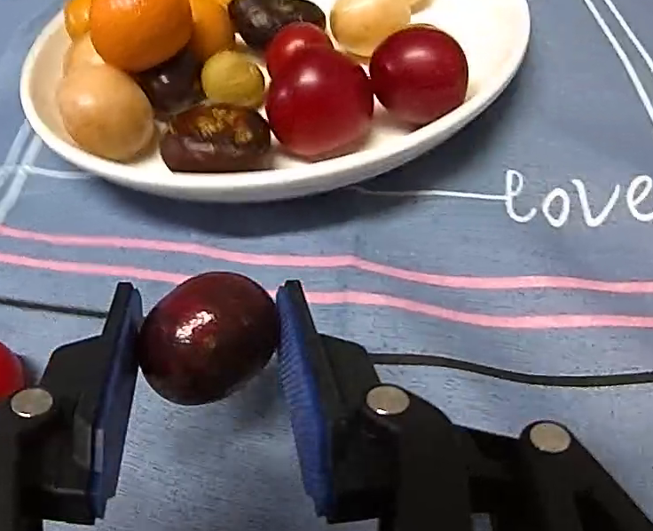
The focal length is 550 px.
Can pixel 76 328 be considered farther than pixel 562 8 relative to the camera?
No

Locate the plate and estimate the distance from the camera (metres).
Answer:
[475, 7], 0.246 metres

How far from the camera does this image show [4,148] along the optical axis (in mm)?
241

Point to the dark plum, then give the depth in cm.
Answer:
[207,337], 10.5 cm

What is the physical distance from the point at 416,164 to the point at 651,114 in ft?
0.374

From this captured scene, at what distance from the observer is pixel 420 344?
16.6 cm

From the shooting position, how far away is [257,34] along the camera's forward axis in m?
0.236

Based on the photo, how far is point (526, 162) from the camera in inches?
8.03

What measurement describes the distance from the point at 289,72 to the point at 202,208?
0.063 meters

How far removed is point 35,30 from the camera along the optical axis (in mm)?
307

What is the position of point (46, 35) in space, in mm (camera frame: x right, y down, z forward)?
(-152, -124, 251)

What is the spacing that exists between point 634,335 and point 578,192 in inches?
2.42

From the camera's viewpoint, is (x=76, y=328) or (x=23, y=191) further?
(x=23, y=191)

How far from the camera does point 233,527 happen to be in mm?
140

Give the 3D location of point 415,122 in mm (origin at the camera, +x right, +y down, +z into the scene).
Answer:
(35, -53, 202)

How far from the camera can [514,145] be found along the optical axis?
0.688 feet

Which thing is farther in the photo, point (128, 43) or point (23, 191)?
point (23, 191)

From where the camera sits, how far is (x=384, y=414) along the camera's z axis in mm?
83

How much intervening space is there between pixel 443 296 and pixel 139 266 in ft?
0.358
